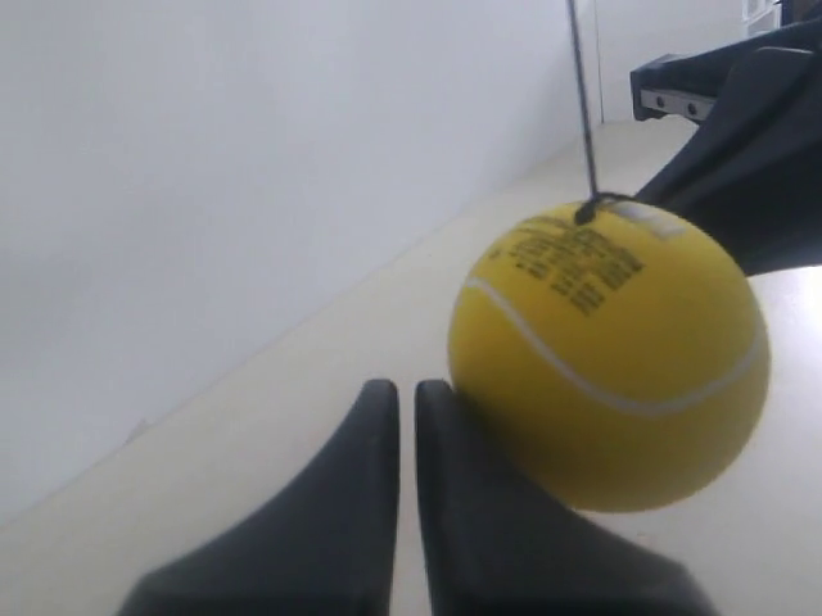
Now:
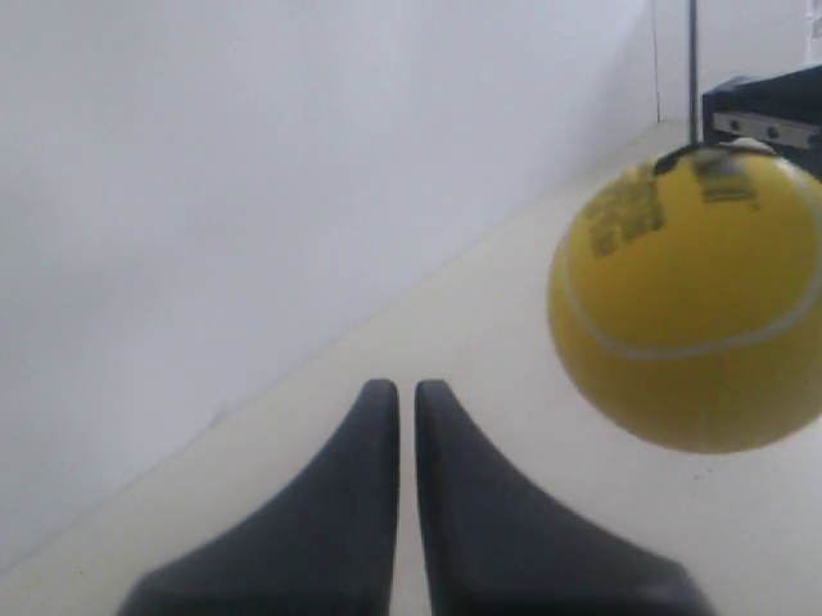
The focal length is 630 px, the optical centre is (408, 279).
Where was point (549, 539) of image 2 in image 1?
on the gripper
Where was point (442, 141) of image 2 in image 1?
[381, 139]
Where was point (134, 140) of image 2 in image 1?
[32, 132]
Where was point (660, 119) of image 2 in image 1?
[604, 120]
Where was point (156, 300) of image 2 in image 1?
[61, 308]
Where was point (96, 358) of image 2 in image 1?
out of view
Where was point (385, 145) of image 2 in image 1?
[320, 142]
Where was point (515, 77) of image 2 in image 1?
[457, 74]
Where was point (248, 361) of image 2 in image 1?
[171, 371]
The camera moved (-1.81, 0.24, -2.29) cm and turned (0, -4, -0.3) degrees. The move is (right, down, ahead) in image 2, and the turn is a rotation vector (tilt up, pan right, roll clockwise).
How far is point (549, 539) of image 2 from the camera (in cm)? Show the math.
Match in image 1: it moves with the camera, so can't triangulate
Depth by eye ≈ 6.1 cm
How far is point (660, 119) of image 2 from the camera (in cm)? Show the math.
Match in image 1: (604, 120)
Lens distortion: small
Without the rotation = (604, 120) rotated by (0, 4, 0.3) degrees = (654, 117)
Shift in x = 654 - 660 = -6 px, too small to triangulate
Depth by eye ≈ 104.1 cm
